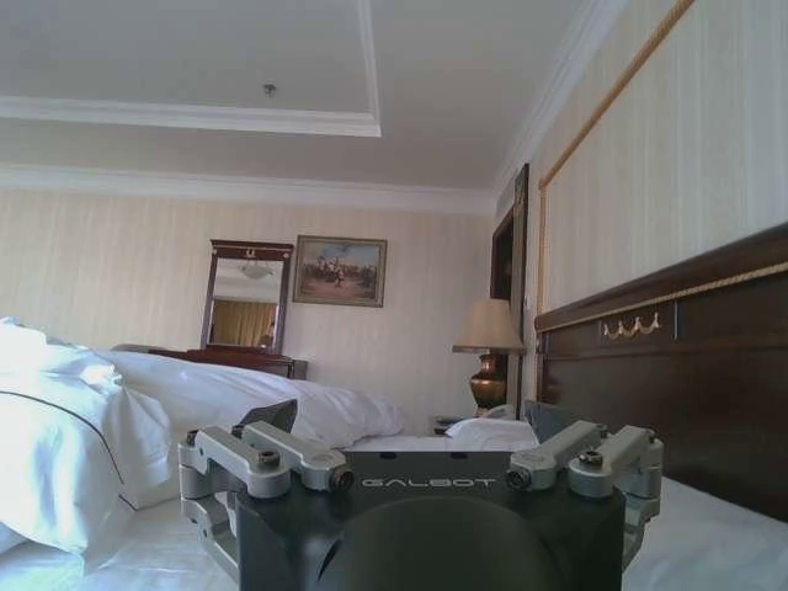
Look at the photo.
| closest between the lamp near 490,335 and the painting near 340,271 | The lamp. |
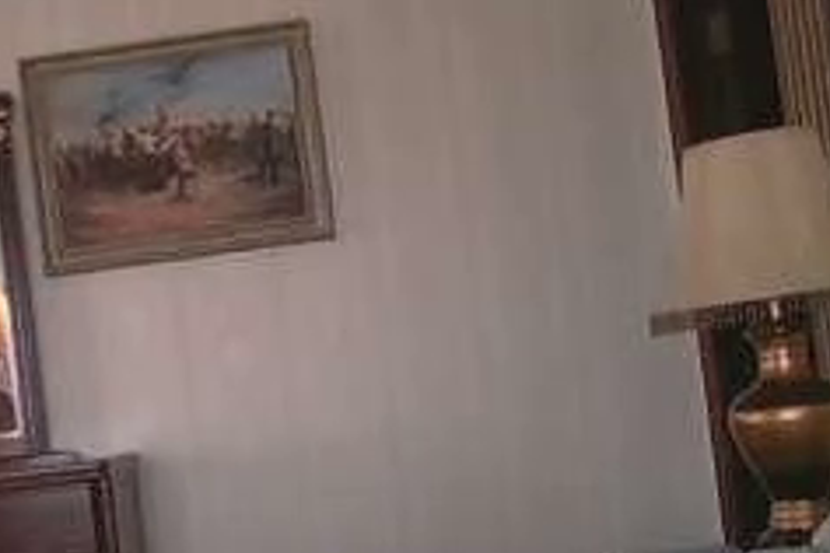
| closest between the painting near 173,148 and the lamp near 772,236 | The lamp. |
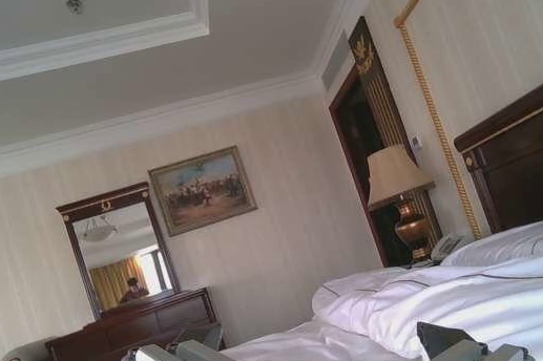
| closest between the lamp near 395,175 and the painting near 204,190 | The lamp. |
